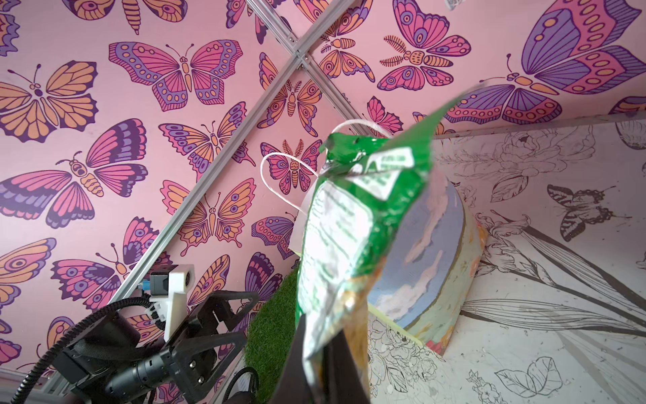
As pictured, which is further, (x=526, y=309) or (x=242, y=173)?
(x=242, y=173)

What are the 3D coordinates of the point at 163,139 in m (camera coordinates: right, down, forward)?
(-0.393, -0.137, 0.584)

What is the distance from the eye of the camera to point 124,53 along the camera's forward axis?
1.753 feet

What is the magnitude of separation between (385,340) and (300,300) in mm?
425

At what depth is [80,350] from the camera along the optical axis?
26.6 cm

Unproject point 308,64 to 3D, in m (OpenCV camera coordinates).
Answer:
(-0.028, -0.384, 0.709)

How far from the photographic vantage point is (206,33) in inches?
23.68

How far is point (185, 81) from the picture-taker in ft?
1.944

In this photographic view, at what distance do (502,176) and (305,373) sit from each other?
0.528m

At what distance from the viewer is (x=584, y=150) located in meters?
0.365

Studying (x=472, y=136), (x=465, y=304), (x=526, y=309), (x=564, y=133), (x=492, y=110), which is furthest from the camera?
(x=472, y=136)

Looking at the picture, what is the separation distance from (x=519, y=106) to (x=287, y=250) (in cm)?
68.7

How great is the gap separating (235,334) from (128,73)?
2.014 ft

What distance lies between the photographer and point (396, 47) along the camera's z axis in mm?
523

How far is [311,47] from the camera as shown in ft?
2.230

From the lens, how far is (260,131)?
0.688m

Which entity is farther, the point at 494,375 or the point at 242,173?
the point at 242,173
